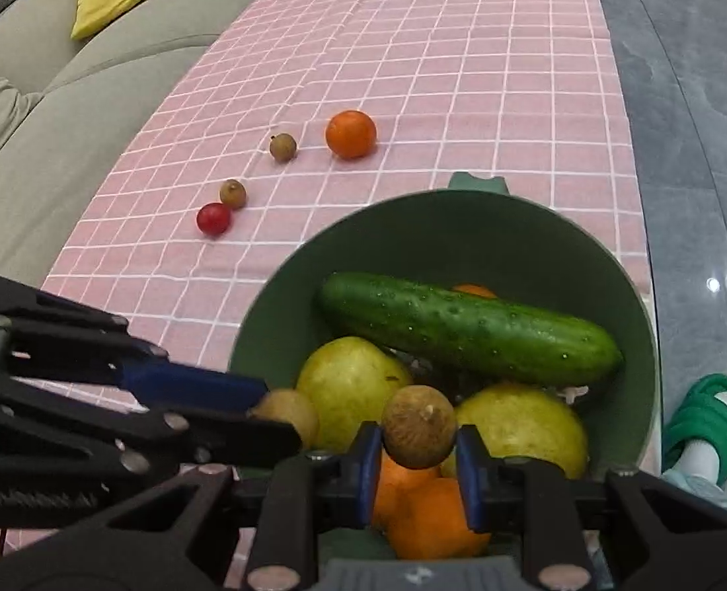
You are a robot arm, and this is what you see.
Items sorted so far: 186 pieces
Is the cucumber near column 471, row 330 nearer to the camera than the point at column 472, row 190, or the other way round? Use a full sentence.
In this photo, of the point at column 472, row 190 and the cucumber near column 471, row 330, the one closer to the camera is the cucumber near column 471, row 330.
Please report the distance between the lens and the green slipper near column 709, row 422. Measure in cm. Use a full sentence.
The picture puts the green slipper near column 709, row 422 at a depth of 49.3 centimetres.
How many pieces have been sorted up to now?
So far, 186 pieces have been sorted.
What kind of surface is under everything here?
It is a surface covered with a pink cloth that has a white grid pattern.
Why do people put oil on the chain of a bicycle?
Oil reduces friction and wear so the chain runs smoothly, and it helps prevent rust.
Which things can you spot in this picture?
I can see a green container holding a cucumber and other produce, some small round fruits and an orange one on a pink cloth, a sofa, and a black gripper.
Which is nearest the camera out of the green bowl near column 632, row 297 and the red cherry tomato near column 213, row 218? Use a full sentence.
Between the red cherry tomato near column 213, row 218 and the green bowl near column 632, row 297, the nearer to the camera turns out to be the green bowl.
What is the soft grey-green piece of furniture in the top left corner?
A sofa
